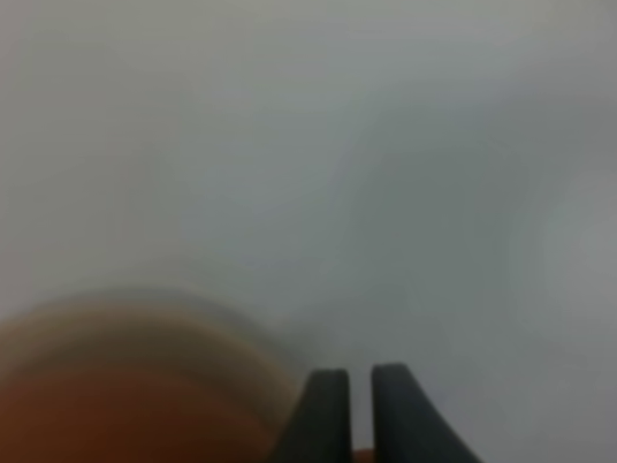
Quick one: depth of point column 480, row 105? Use millimeters. Leave out the unit. -> 189
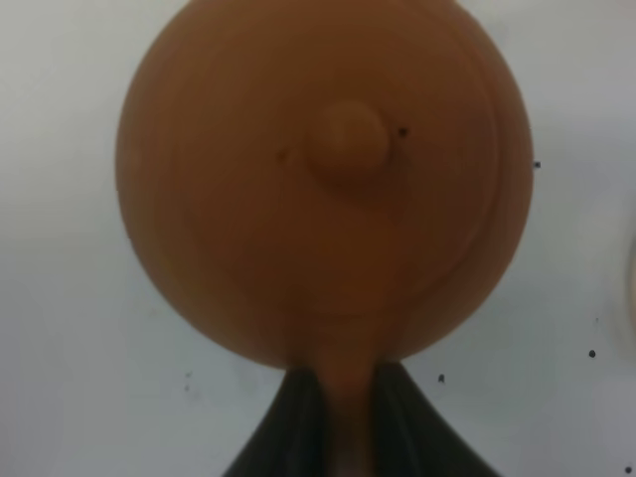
Quick one: depth of point column 79, row 186? Use millimeters. Leave out the unit. -> 252
